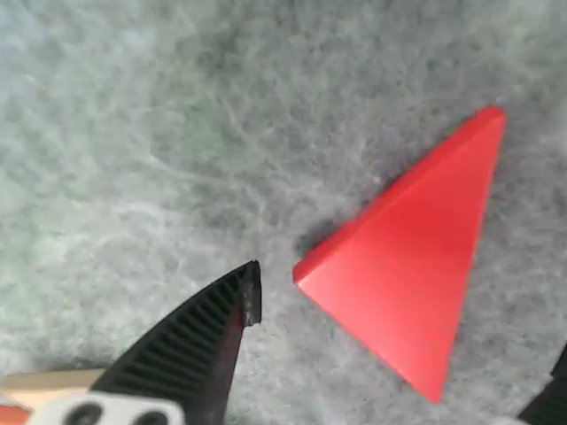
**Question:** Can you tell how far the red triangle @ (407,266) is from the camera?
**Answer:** Roughly 11.4 centimetres.

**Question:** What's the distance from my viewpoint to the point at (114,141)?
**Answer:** 11.2 centimetres or so.

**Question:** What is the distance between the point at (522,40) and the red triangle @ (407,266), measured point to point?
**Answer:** My estimate is 6.4 centimetres.

